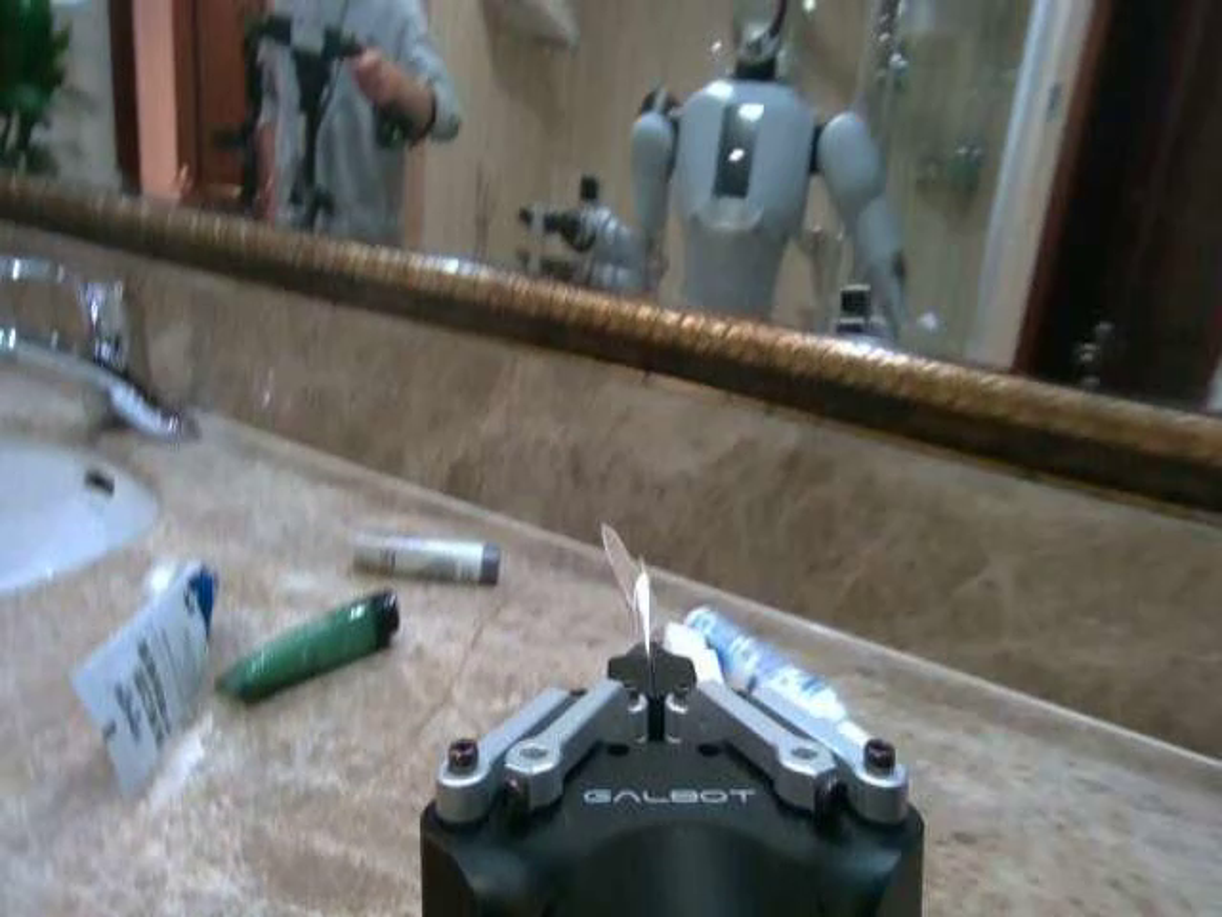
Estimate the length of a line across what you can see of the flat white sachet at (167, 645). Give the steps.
Physical size ≈ 10.0 cm
Opposite edges: (104, 738), (215, 576)
Apparent size = sqrt((215 - 104)^2 + (738 - 576)^2) = 196 px
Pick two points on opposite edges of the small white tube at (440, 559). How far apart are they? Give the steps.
Physical size ≈ 11.5 cm
Opposite edges: (354, 552), (499, 564)
Apparent size = sqrt((499 - 354)^2 + (564 - 552)^2) = 145 px
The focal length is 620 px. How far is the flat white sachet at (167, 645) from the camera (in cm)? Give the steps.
Depth = focal length * physical size / apparent size = 620 * 10.0 / 196 = 31.6 cm
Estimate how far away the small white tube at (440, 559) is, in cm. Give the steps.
Depth = focal length * physical size / apparent size = 620 * 11.5 / 145 = 49.2 cm
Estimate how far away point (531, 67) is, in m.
2.482
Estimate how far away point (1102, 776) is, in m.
0.405
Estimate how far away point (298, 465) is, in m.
0.647
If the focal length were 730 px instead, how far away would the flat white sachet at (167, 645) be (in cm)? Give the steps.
Depth = focal length * physical size / apparent size = 730 * 10.0 / 196 = 37.2 cm
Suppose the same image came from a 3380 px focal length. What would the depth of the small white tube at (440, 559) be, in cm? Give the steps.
Depth = focal length * physical size / apparent size = 3380 * 11.5 / 145 = 268.1 cm
